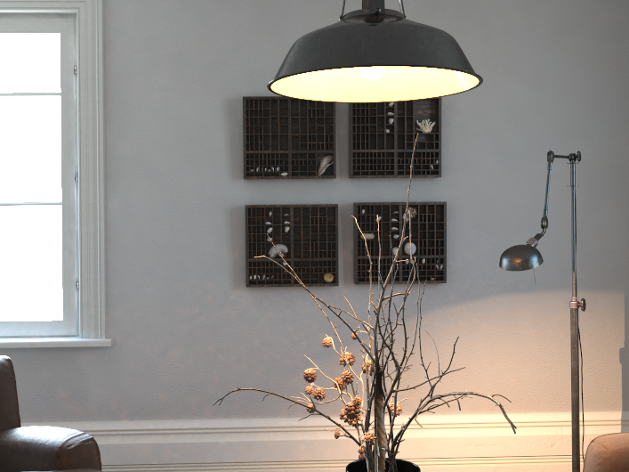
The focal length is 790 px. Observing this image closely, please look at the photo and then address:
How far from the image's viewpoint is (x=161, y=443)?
3.96 m

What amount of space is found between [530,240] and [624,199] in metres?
1.53

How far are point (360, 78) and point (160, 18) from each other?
87.1 inches

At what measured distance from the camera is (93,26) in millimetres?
3931

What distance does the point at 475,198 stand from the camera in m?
4.09

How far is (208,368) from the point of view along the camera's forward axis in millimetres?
4014

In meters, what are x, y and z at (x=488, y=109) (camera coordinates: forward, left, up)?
(4.09, -0.90, 0.65)

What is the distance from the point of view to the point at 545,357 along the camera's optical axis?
4125 millimetres

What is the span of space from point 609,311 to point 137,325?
2.44 metres

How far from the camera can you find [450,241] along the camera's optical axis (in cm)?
409

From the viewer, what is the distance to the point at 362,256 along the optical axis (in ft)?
13.1

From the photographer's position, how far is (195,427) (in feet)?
13.1

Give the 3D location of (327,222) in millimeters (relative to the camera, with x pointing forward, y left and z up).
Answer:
(4019, -67, 71)

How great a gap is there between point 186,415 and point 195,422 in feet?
0.19

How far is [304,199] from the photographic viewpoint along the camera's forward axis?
4.03 meters

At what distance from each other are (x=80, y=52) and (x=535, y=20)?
2335 mm

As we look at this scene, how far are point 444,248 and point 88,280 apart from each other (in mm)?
1804

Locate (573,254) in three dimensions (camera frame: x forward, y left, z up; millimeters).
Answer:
(3320, -1079, -75)
